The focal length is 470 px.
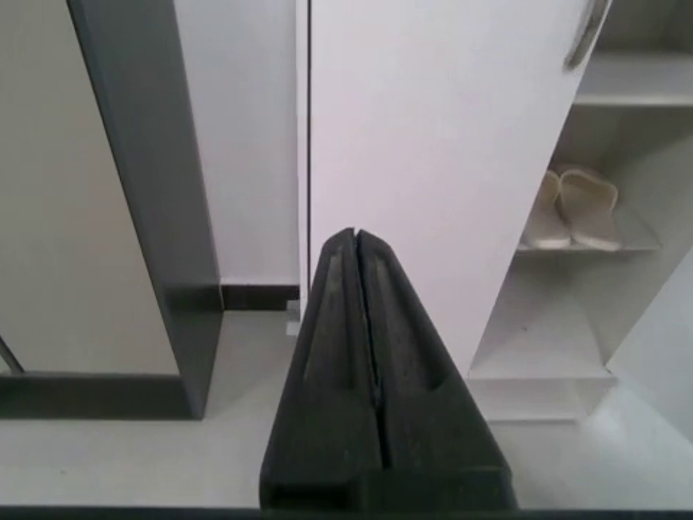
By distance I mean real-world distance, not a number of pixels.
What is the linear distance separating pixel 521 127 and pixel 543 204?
304 millimetres

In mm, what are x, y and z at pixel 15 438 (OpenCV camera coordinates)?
(-622, 334, 841)

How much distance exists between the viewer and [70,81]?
0.447 meters

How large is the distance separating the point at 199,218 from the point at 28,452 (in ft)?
1.748

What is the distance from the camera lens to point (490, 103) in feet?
1.640

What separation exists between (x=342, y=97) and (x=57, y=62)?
27.6 cm

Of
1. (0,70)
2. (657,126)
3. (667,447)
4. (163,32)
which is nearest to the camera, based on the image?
(0,70)

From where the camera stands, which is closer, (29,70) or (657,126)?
(29,70)

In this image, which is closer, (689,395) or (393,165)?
(393,165)

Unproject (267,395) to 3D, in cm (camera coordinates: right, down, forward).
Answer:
(-16.1, 27.2, 94.4)

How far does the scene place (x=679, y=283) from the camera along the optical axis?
2.298ft

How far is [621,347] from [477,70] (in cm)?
57.6

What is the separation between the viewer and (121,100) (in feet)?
1.656

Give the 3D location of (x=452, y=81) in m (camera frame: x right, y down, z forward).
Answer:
(0.104, -0.177, 0.481)

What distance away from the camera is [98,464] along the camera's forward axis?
820 mm

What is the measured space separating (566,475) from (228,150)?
0.849 metres

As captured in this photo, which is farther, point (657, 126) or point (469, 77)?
point (657, 126)

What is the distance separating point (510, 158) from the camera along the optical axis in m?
0.546

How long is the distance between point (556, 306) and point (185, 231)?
71.5cm

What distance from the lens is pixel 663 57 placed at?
701 mm

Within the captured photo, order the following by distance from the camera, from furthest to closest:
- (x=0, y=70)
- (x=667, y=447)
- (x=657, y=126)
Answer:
(x=667, y=447)
(x=657, y=126)
(x=0, y=70)

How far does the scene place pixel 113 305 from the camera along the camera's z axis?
658 millimetres

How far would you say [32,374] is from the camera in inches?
29.96
